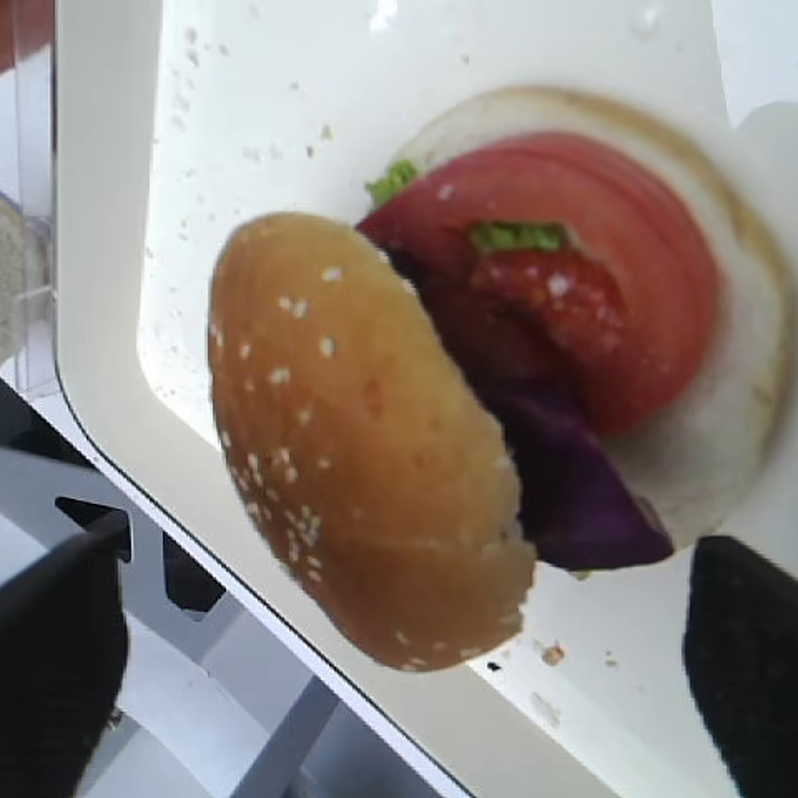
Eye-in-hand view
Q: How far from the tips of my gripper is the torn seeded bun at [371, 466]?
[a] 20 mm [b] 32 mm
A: a
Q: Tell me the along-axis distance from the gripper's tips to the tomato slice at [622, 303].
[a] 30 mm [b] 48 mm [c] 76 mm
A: a
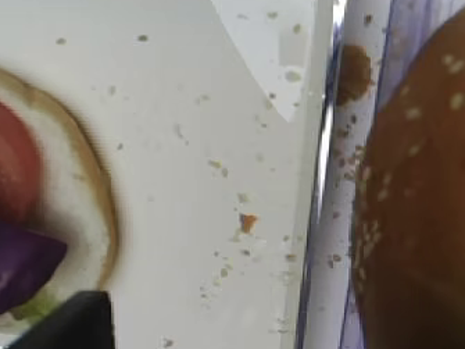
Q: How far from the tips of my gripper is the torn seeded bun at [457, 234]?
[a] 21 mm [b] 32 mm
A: b
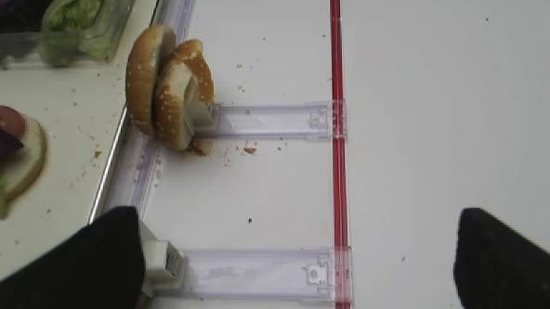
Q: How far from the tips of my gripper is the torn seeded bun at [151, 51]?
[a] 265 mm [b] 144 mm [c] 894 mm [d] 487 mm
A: a
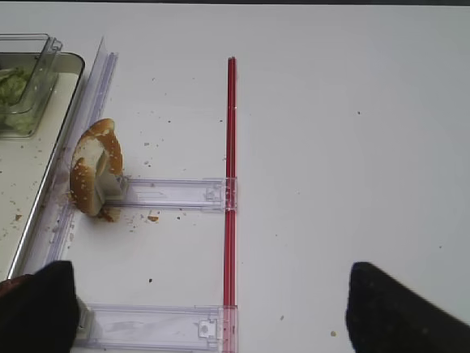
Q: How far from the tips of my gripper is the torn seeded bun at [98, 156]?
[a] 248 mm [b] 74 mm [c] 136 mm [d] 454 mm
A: a
